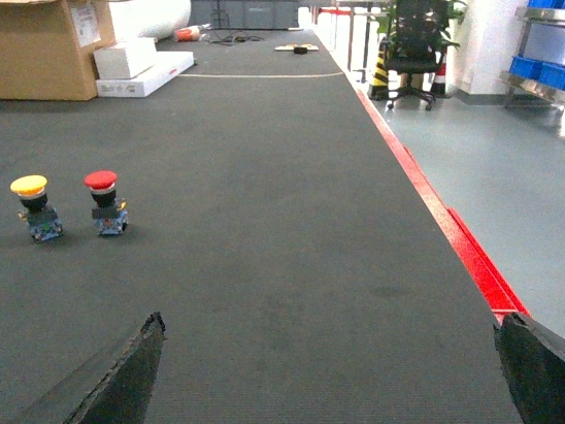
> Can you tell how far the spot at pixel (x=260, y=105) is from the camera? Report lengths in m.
1.12
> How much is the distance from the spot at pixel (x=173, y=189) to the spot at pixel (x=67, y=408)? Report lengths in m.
0.62
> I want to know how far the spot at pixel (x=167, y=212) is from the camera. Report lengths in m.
0.60
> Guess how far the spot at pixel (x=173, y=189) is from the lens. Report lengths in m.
0.67
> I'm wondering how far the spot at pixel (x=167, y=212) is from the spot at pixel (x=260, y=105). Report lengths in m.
0.60
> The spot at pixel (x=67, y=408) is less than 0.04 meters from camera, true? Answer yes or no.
no
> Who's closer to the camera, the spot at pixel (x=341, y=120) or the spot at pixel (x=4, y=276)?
spot at pixel (x=4, y=276)
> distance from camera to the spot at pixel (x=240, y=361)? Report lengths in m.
0.36
